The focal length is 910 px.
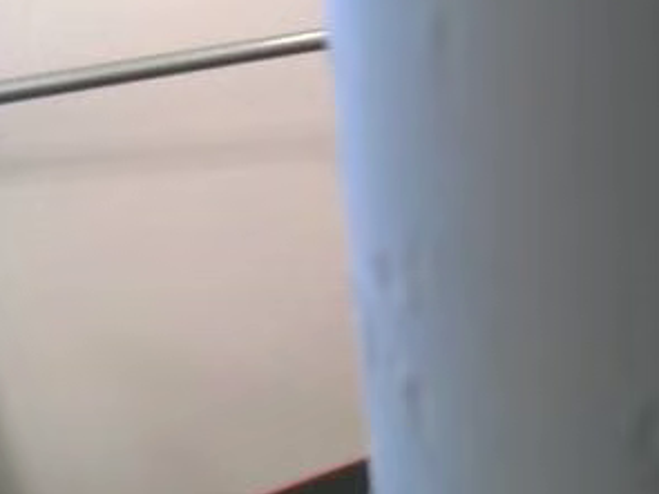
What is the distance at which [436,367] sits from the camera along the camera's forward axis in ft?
0.215

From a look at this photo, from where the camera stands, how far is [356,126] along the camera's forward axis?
0.065m

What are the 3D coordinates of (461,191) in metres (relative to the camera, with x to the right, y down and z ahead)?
(0.009, -0.004, 0.060)

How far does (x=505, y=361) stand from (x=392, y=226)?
12mm

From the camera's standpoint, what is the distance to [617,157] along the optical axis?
52 mm

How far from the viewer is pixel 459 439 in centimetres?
6.6

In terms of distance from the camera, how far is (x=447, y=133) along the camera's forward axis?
0.195ft

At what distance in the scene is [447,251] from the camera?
62mm

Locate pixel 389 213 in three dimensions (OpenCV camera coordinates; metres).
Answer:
(0.004, -0.002, 0.064)

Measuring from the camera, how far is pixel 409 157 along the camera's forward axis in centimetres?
6.2

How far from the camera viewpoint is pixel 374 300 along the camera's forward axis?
6.7 centimetres

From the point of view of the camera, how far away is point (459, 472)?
68mm

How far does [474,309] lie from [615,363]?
0.011 m

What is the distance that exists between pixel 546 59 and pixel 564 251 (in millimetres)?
12

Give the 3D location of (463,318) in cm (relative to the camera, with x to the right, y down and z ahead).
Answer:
(0.9, 0.5, 6.2)

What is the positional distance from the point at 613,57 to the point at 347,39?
2.0cm

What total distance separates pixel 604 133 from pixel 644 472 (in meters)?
0.022
